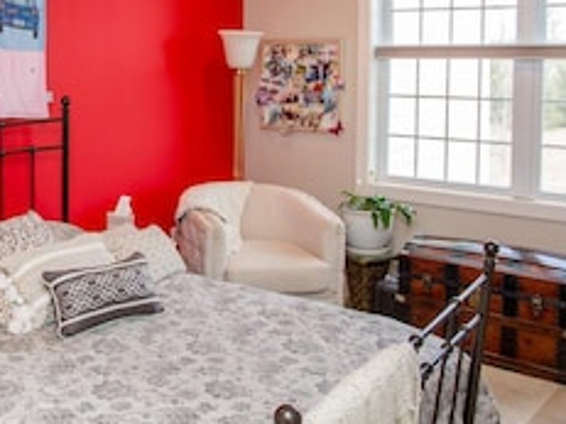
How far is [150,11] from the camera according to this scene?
4.45 meters

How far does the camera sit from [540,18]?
4.51 metres

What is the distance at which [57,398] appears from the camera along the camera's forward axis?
224 centimetres

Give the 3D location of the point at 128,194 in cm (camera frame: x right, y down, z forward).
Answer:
(-92, -10, 451)

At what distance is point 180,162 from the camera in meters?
4.91

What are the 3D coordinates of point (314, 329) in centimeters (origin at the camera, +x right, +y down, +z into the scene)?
(9, 41, 296)

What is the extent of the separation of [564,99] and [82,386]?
326 centimetres

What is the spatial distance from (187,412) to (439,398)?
878 mm

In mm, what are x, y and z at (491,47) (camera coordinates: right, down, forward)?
(1159, -959, 4635)

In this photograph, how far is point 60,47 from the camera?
3850 mm

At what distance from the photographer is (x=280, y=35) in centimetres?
514

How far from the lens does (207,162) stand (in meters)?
5.18

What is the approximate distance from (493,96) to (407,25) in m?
0.66

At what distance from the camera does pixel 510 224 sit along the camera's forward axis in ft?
15.5

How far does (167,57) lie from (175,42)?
0.11 meters

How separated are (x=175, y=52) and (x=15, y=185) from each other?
1474 mm

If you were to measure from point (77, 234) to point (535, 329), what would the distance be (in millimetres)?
2281

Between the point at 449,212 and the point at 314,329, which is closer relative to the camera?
the point at 314,329

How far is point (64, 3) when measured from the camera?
383cm
